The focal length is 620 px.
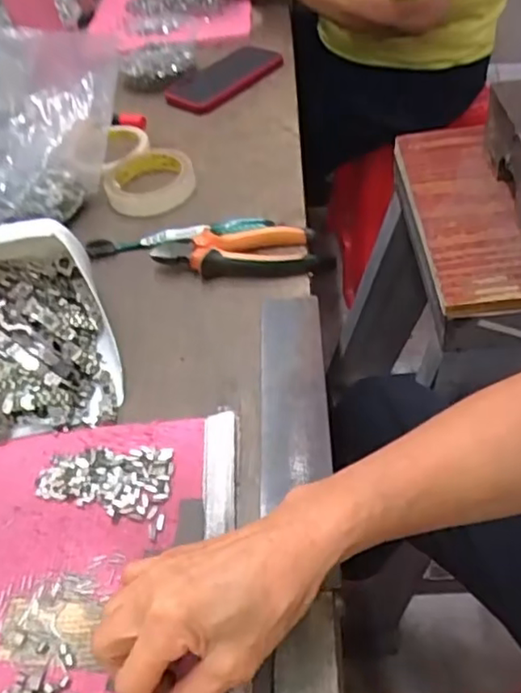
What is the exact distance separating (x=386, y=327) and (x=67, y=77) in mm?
589

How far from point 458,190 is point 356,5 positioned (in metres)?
0.475

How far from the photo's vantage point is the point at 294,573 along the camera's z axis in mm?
310

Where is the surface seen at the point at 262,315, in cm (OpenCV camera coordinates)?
(0.1, -2.7, 52.6)

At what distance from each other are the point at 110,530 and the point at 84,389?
0.417 feet

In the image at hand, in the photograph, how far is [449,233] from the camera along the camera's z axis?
2.059 feet

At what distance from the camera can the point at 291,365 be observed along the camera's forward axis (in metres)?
0.492

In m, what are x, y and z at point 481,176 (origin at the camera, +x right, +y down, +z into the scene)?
(0.249, -0.192, 0.693)

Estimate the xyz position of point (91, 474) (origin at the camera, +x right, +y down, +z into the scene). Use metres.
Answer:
(-0.117, 0.089, 0.437)

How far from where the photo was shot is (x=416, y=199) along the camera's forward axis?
681 mm

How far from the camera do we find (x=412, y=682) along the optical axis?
96.6 cm

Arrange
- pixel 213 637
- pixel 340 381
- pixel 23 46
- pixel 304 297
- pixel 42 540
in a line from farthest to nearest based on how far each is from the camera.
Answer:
pixel 340 381 > pixel 23 46 > pixel 304 297 > pixel 42 540 > pixel 213 637

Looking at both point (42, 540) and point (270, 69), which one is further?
point (270, 69)

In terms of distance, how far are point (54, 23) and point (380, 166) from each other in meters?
0.783

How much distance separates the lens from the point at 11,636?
375 millimetres

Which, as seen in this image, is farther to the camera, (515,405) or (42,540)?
(42,540)

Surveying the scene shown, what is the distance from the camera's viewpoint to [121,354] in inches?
20.32

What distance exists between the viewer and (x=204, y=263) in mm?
564

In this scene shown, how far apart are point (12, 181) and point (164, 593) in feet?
1.558

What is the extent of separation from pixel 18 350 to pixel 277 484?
0.223m

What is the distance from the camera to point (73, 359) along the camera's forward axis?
491mm

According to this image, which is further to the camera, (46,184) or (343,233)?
(343,233)

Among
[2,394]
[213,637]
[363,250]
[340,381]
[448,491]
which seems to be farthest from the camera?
[363,250]
